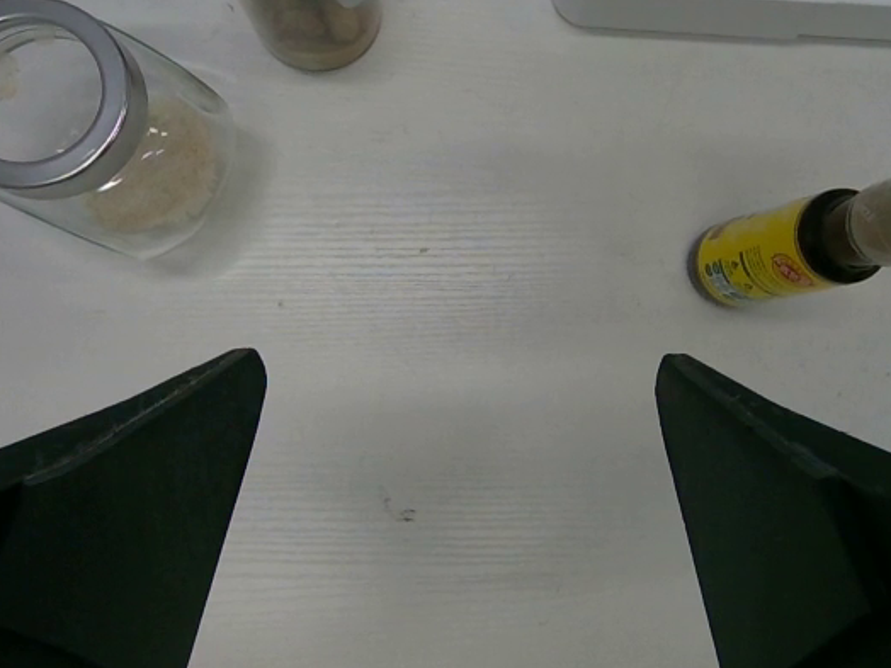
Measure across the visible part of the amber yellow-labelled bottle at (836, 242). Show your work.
Real span ≈ 3.4 cm
Endpoints: (822, 194), (848, 284)
Span in the image = sqrt((848 - 822)^2 + (284 - 194)^2) = 94 px
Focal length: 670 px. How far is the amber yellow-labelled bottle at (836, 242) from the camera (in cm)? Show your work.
Depth = focal length * real span / span in the image = 670 * 3.4 / 94 = 24.2 cm
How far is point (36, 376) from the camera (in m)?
0.309
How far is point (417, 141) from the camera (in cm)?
33.7
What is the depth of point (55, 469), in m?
0.082
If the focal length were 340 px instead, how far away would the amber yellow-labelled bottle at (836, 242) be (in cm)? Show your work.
Depth = focal length * real span / span in the image = 340 * 3.4 / 94 = 12.3 cm
